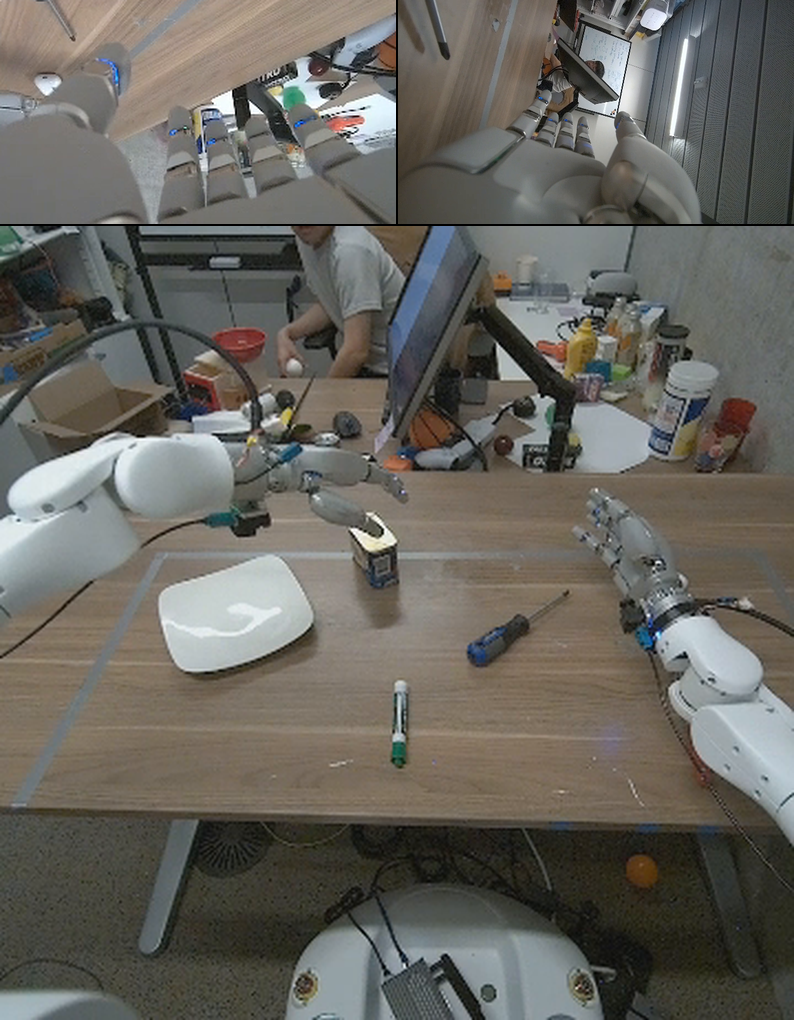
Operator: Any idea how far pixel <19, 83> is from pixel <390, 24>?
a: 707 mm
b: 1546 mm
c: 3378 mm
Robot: a
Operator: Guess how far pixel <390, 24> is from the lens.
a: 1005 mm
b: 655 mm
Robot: b
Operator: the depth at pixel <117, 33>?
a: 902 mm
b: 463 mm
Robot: b
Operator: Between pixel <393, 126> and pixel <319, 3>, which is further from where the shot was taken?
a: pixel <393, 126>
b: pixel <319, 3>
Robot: a
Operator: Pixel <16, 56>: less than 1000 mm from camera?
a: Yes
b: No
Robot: a
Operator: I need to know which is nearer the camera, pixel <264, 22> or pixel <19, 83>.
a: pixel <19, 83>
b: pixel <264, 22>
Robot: b
